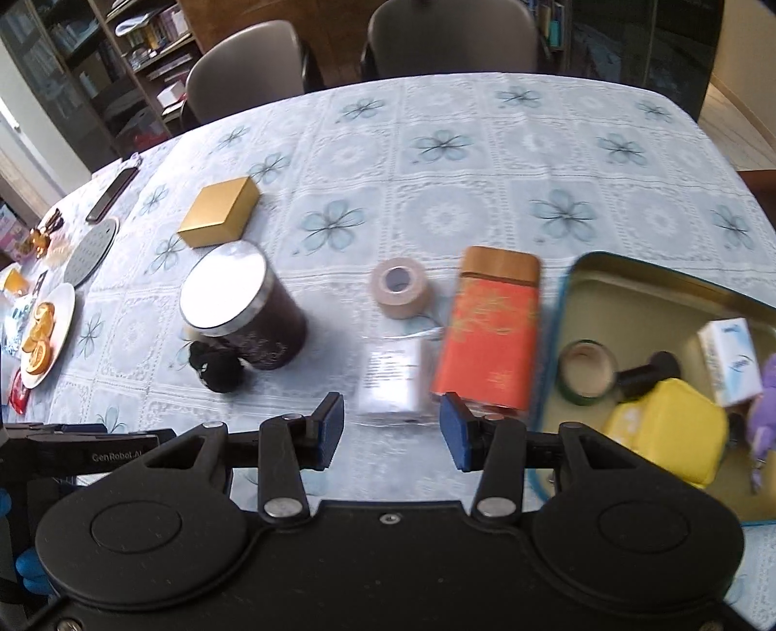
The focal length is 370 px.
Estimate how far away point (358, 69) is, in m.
1.335
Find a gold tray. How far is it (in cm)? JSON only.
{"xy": [631, 291], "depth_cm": 27.6}
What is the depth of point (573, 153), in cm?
38.0
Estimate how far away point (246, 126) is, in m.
0.567
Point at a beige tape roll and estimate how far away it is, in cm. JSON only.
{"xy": [400, 287], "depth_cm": 30.4}
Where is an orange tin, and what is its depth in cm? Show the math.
Location: (490, 340)
Edges: (449, 320), (537, 341)
Size in pixels = √((537 − 449)² + (341 − 320)²) = 90 px
Actual size ≈ 5.9 cm
Depth = focal length × actual size / size in pixels = 370 × 5.9 / 90 = 24.3 cm
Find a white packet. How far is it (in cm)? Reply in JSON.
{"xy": [391, 379], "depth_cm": 25.9}
